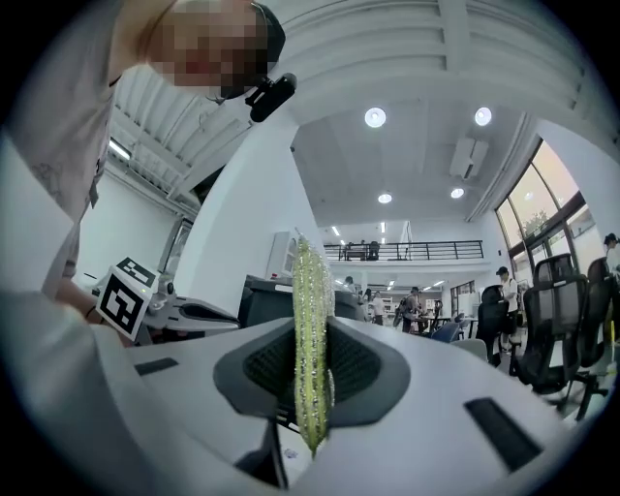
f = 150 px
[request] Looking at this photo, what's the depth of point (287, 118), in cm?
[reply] 93.3
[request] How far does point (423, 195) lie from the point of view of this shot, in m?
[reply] 4.344
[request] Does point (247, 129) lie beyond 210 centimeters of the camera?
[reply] no
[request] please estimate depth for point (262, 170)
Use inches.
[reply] 28.8
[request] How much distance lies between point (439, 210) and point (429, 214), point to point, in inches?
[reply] 16.6
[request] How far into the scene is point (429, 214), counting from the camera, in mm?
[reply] 4855
